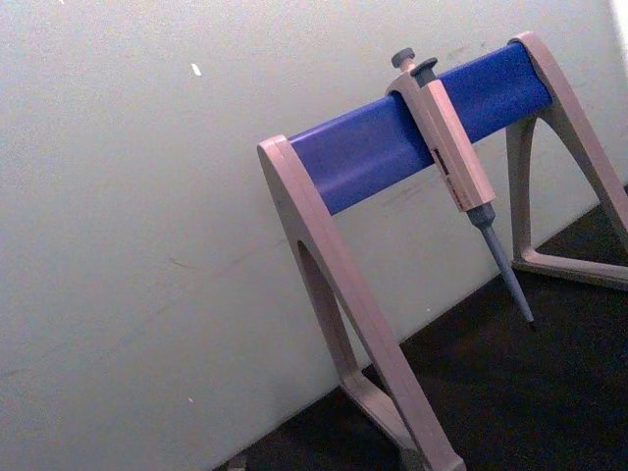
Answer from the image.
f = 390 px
The point at [183, 411] or the point at [611, 98], farther from camera?
point at [611, 98]
The point at [541, 172] or the point at [142, 87], farther from camera?
point at [541, 172]
The point at [390, 133] or the point at [137, 126], farther from camera?
point at [137, 126]
